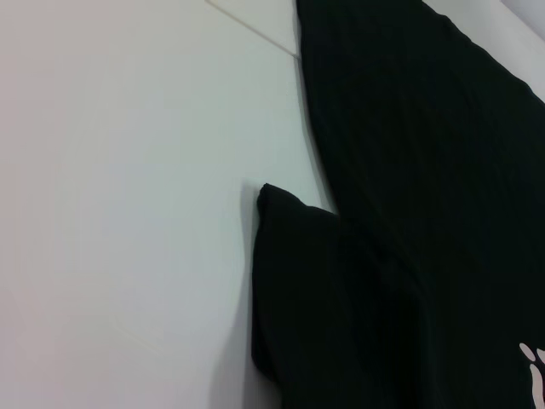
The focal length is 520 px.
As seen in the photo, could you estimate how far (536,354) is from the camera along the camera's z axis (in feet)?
1.164

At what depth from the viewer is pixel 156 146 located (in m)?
0.239

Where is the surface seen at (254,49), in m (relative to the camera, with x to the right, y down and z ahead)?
(-0.008, -0.103, 0.339)

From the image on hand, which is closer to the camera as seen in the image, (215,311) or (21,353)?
(21,353)

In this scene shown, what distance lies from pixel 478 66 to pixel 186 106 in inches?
18.89

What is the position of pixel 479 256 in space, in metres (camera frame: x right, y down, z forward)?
(0.154, 0.035, 0.378)

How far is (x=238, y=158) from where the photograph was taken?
0.890 feet

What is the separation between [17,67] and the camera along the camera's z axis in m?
0.214

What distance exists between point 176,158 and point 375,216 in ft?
0.434

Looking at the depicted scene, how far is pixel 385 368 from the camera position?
0.832 feet

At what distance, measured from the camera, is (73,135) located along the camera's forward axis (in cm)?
21.3

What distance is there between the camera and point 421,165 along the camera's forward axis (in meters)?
0.395

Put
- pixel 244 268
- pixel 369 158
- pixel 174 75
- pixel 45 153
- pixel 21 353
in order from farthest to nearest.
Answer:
pixel 369 158, pixel 174 75, pixel 244 268, pixel 45 153, pixel 21 353

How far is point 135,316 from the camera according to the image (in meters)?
0.188

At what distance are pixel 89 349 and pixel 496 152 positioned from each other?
17.97 inches

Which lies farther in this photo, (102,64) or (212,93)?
(212,93)

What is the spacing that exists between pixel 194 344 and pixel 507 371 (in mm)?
217
